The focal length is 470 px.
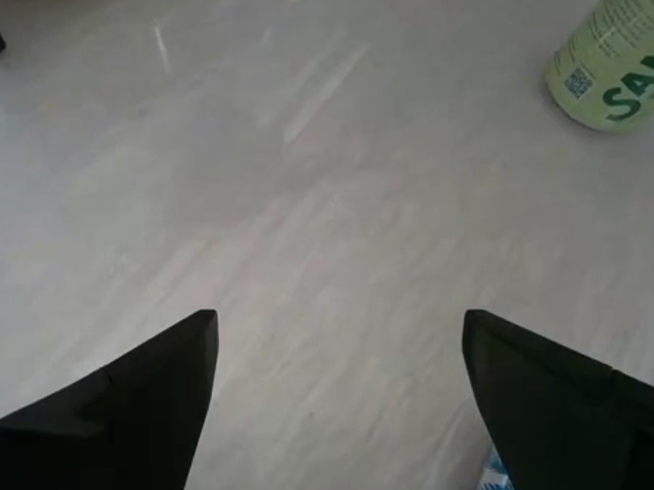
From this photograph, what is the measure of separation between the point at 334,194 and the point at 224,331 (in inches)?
3.40

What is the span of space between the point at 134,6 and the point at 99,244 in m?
0.15

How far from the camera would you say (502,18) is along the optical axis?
322 millimetres

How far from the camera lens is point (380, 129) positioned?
258 mm

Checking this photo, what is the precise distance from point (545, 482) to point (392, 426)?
121mm

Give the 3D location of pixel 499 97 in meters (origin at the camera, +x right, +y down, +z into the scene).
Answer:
(0.103, -0.089, 0.289)

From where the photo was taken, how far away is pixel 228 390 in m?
0.18

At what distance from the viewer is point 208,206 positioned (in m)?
0.21

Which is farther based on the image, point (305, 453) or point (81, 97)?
point (81, 97)

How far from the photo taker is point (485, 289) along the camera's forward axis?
0.760 ft

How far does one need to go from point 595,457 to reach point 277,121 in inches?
8.29

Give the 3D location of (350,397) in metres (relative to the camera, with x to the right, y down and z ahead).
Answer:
(0.009, 0.063, 0.195)

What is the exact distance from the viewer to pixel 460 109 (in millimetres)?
278

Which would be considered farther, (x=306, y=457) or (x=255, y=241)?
(x=255, y=241)

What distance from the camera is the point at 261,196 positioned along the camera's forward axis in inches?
8.82

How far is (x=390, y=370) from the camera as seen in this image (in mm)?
204

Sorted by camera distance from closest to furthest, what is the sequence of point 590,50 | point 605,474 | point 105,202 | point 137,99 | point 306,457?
point 605,474, point 306,457, point 105,202, point 137,99, point 590,50

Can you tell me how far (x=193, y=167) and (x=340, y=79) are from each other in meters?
0.10

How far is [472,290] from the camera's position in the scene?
9.04 inches

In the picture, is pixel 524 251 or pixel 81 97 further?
pixel 524 251

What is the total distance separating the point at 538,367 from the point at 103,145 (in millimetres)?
207

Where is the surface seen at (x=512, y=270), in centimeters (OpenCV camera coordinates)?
(9.2, 1.3, 24.0)

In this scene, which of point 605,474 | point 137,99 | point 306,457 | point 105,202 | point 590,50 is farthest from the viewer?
point 590,50
